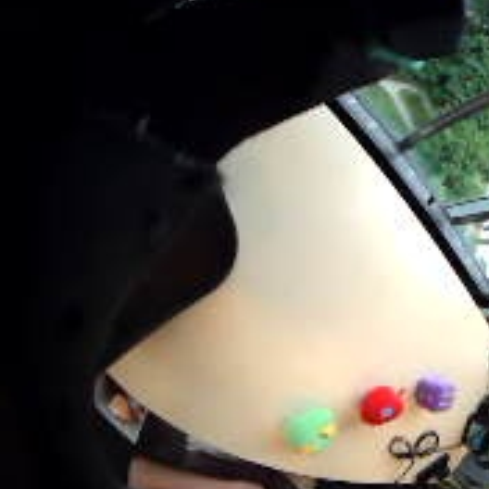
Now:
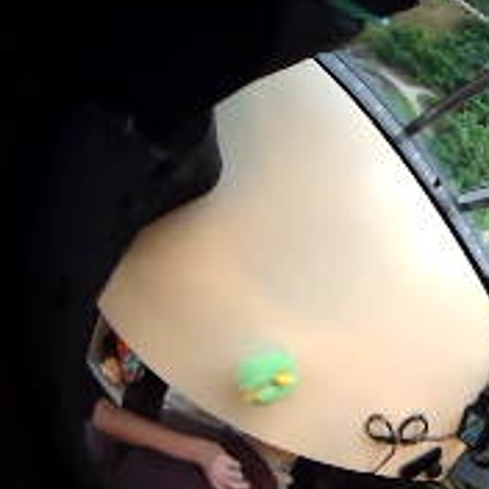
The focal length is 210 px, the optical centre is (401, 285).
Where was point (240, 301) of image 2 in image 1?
[278, 364]
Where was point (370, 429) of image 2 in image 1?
[393, 449]
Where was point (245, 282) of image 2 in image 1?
[281, 347]
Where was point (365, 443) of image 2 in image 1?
[388, 460]
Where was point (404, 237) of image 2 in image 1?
[415, 283]
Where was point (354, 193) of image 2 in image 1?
[370, 248]
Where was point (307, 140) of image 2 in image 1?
[321, 196]
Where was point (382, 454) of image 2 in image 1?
[402, 467]
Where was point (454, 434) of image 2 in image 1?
[460, 442]
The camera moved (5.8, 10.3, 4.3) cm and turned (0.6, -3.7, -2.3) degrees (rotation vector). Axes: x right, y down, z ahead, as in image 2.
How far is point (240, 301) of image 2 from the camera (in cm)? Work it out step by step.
Same point in image 1: (278, 364)
Lens distortion: too large to triangulate
Depth ≈ 27.2 cm
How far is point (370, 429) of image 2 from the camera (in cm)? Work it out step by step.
Same point in image 1: (393, 449)
Lens distortion: too large to triangulate
Depth ≈ 41.0 cm
